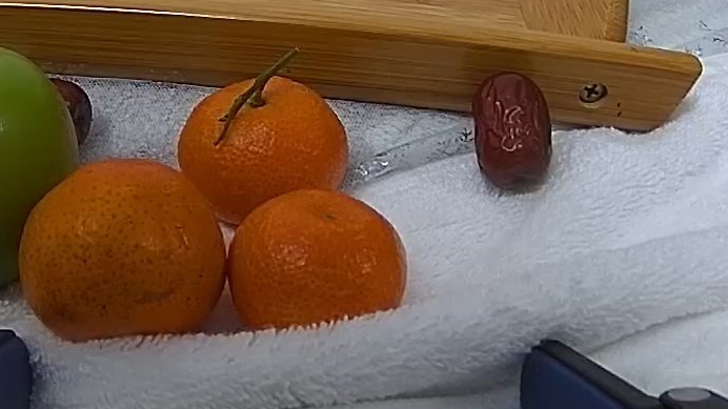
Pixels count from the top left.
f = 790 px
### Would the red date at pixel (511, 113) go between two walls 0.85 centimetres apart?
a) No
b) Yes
a

